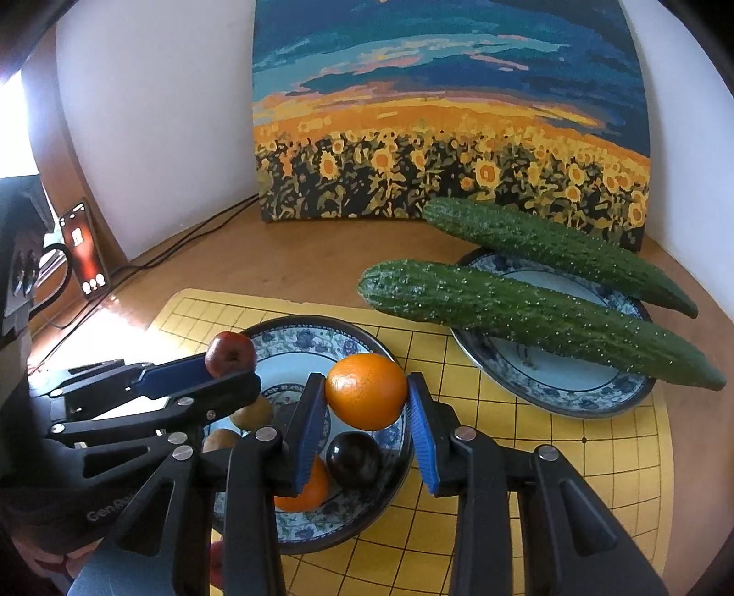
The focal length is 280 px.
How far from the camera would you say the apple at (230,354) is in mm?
135 millimetres
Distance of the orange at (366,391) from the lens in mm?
105 millimetres
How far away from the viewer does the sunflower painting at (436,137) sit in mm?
242 millimetres
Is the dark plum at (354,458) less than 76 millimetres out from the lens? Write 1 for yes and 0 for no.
0
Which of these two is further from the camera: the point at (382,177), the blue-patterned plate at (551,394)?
the point at (382,177)
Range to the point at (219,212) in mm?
398 millimetres
